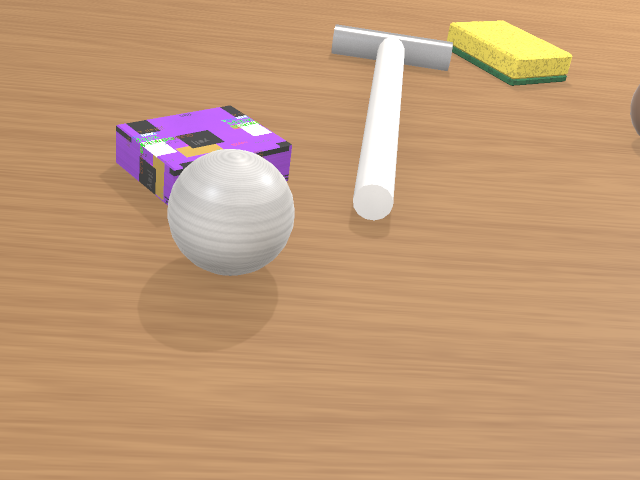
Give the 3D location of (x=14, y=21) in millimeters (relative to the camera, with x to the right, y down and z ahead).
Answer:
(-277, -198, 783)

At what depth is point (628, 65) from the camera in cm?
90.1

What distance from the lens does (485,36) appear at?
0.831 m

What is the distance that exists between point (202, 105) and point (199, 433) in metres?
0.360

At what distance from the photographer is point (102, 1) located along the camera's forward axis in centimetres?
86.9

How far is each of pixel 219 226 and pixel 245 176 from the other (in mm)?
28

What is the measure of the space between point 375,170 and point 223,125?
4.20 inches

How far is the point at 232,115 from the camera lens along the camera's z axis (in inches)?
23.06

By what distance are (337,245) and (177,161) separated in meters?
0.108

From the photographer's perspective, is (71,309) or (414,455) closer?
(414,455)

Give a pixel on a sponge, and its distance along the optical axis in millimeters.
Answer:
[509, 52], 795 millimeters

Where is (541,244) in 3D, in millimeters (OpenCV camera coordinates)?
(138, 3, 539)

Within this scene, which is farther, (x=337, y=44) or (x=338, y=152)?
(x=337, y=44)

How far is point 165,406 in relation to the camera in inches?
14.62

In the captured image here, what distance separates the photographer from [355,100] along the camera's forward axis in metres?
0.716

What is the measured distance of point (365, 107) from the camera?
0.705 metres

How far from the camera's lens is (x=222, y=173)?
429 millimetres

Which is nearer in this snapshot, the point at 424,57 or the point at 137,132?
the point at 137,132

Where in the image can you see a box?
(190, 139)
